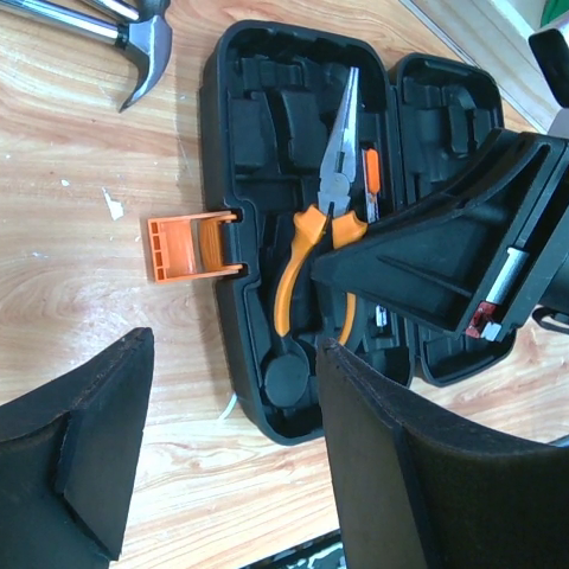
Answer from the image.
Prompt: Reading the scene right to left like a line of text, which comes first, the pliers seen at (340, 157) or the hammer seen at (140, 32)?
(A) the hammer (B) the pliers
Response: (B)

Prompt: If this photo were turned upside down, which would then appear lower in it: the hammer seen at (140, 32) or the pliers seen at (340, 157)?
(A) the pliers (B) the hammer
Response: (B)

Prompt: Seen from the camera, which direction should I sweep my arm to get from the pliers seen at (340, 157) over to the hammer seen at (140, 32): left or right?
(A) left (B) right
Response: (A)

